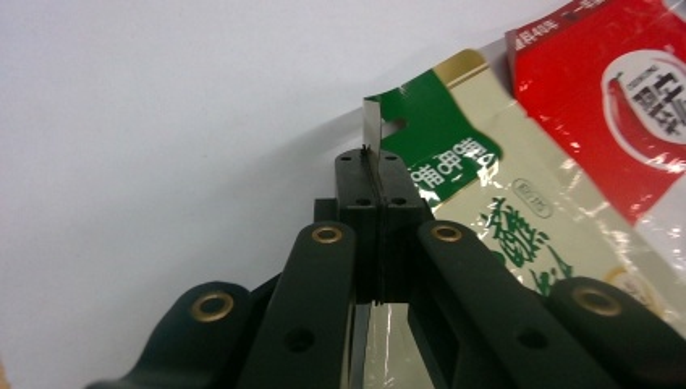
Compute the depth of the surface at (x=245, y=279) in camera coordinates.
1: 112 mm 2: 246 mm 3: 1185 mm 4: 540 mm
1

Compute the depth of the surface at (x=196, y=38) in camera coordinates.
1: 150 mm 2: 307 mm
1

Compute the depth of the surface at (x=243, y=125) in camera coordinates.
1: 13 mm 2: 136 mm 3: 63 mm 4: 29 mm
2

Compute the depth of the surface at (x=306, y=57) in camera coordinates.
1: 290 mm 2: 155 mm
2

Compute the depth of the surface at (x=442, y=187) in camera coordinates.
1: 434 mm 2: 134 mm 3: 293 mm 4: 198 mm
2

